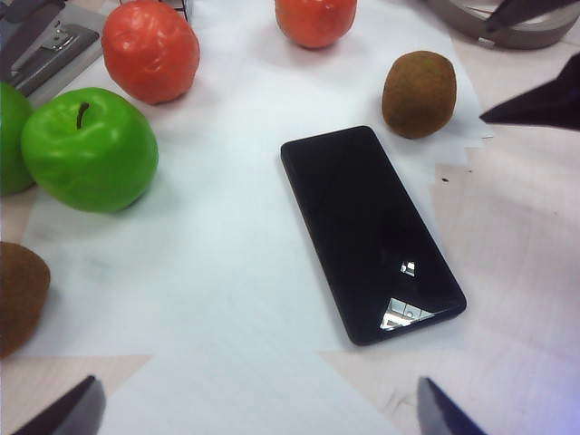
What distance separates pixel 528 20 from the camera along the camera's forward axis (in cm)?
29.6

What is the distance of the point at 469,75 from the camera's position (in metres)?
0.396

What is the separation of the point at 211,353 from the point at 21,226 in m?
0.168

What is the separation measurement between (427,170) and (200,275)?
19.5 cm

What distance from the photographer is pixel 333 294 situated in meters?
0.271

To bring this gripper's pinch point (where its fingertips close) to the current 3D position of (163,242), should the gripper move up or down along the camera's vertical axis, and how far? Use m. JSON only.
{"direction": "up", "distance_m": 0.021}

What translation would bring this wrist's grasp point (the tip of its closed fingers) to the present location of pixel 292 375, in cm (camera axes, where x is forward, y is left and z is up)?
(15.4, -0.6, -5.7)

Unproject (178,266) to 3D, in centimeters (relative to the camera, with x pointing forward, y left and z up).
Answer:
(28.3, 8.2, -3.3)

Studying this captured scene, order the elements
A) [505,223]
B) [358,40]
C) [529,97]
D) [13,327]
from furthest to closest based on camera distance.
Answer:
[358,40] → [505,223] → [529,97] → [13,327]

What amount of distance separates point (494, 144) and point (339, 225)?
0.164 meters

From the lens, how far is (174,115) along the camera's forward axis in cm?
35.5

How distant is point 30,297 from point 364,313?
19.7 centimetres

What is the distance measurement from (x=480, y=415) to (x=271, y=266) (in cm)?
15.6

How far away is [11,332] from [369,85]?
0.330 metres

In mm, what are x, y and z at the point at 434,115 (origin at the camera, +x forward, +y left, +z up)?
(316, -105, 79)

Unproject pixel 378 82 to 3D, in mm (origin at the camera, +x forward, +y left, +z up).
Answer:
(384, -75, 126)

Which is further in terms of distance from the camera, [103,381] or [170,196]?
[170,196]

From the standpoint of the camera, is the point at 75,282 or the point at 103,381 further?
the point at 75,282

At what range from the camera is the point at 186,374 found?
0.247 metres

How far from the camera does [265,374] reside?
0.249 metres

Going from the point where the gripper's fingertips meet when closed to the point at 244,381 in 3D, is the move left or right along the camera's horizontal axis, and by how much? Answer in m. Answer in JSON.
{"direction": "left", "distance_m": 0.023}

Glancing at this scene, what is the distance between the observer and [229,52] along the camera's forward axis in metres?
0.400

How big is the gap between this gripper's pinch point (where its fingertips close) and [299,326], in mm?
173

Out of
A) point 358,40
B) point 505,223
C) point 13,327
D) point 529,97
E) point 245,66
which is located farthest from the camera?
point 358,40

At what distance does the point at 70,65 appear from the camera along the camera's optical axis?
1.236 ft

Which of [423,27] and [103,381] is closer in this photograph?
[103,381]

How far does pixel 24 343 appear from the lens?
25.3 cm
